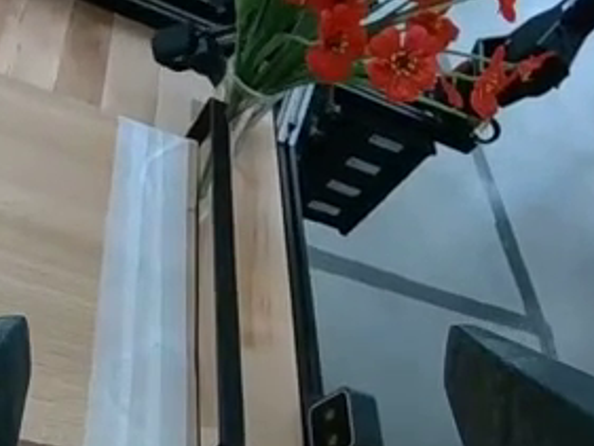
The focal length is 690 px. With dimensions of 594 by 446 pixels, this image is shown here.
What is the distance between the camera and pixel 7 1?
0.603 m

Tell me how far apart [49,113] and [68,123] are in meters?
0.011

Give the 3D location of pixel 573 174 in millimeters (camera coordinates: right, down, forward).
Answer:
(1216, -215, 3298)

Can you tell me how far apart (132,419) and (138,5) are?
0.512 metres

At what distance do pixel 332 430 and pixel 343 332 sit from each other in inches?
56.67

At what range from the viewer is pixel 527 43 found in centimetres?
78.9

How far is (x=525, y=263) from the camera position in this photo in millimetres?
2620

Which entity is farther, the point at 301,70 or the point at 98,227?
the point at 301,70

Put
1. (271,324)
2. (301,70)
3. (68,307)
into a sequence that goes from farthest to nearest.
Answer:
(271,324) > (301,70) > (68,307)

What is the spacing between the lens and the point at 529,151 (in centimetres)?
321.0

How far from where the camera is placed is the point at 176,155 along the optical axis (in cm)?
38.8

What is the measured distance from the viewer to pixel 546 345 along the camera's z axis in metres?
2.372

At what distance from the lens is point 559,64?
787mm

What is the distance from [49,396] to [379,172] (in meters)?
0.679

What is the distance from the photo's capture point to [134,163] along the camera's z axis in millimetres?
365

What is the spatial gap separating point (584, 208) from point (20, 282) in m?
3.158

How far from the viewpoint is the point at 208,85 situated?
0.687 meters

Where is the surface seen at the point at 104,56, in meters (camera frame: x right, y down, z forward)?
(-0.182, -0.158, 0.630)

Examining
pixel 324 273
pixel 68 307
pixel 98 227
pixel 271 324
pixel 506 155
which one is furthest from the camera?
pixel 506 155

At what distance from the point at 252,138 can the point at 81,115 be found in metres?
0.329

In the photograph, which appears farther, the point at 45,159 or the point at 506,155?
the point at 506,155

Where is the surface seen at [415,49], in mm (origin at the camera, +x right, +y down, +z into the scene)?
(62, -93, 385)
